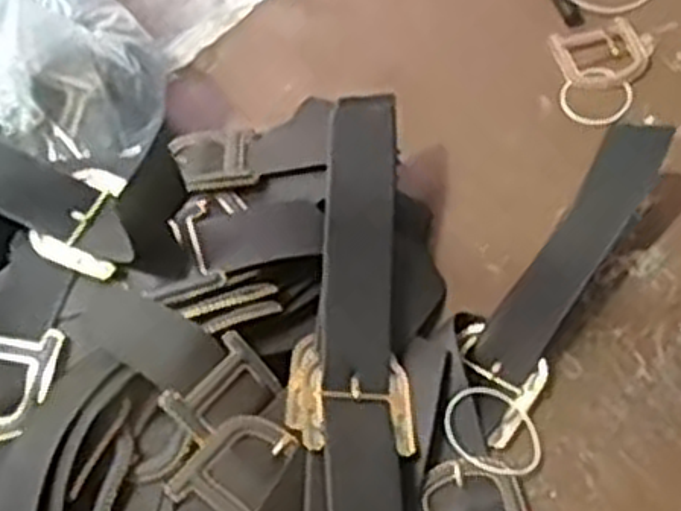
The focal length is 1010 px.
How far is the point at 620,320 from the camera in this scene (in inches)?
18.16

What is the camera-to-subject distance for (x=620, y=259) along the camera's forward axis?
1.571ft

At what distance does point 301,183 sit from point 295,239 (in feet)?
0.102

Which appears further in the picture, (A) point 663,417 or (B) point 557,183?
(B) point 557,183

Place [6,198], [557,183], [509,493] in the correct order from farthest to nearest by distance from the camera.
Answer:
[557,183] → [6,198] → [509,493]

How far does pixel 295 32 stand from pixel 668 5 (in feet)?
0.712

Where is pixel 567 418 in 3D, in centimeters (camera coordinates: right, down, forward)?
(10.0, 7.2, 43.6)

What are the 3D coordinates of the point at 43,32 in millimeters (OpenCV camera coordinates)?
(-141, -106, 514)

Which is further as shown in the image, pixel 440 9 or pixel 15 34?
pixel 440 9

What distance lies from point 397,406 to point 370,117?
0.143m

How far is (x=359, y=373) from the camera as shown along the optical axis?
44.0cm

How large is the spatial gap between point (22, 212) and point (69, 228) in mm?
21

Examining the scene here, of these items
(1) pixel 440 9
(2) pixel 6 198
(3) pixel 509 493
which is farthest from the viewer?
(1) pixel 440 9

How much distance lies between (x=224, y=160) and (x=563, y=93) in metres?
0.191

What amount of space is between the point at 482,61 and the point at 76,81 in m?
0.218

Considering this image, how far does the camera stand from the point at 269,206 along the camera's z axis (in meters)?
0.479

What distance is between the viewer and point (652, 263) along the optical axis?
476mm

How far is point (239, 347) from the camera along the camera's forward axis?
435 mm

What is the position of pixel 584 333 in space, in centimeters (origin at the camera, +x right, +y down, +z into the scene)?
(11.3, 3.6, 45.9)

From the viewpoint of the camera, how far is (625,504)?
412 mm

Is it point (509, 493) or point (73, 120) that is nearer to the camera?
point (509, 493)

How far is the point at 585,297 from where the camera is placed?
0.470 metres

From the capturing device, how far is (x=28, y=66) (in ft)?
1.683
